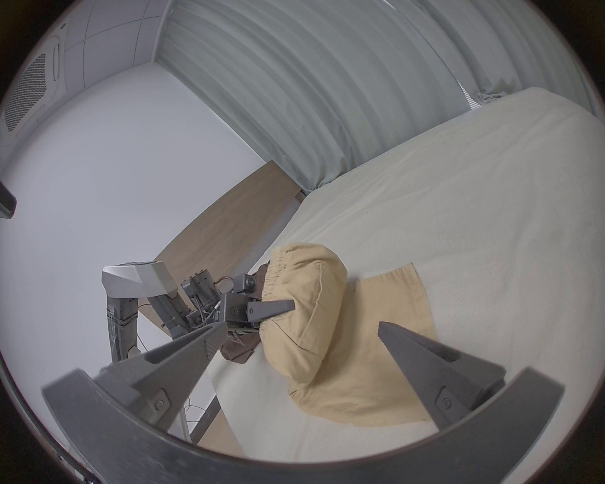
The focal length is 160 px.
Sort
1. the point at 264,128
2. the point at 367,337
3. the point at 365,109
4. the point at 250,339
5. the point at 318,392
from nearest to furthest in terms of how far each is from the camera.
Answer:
1. the point at 318,392
2. the point at 367,337
3. the point at 250,339
4. the point at 365,109
5. the point at 264,128

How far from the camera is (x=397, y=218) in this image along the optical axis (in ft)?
1.320

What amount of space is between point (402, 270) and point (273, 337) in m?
0.234

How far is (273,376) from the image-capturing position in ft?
0.996

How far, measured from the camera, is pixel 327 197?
1.040 m

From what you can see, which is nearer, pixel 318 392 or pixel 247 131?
pixel 318 392

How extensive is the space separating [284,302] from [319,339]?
0.206ft

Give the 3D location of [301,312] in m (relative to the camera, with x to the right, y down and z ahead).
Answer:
(0.000, 0.082, 0.183)

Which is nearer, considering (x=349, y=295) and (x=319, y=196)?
(x=349, y=295)

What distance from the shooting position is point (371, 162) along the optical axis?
962 millimetres

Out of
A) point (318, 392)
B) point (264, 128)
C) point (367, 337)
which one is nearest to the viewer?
point (318, 392)

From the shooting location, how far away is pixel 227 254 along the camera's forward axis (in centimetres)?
98.8

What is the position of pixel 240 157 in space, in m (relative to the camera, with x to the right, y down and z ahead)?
(-0.535, -0.746, 1.282)

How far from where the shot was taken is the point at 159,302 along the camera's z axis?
0.741 feet

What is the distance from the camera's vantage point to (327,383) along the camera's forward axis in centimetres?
20.9

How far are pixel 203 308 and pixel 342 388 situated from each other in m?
0.255

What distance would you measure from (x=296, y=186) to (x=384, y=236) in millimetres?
1221

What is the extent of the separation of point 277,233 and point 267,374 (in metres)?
1.029

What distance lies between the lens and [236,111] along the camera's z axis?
113.3 cm

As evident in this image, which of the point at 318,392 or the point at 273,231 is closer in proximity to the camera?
the point at 318,392

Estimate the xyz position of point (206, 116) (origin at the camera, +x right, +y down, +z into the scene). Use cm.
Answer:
(-88.4, -117.5, 114.4)

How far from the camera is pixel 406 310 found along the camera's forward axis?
0.718 feet

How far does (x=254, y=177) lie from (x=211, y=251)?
69.4 centimetres
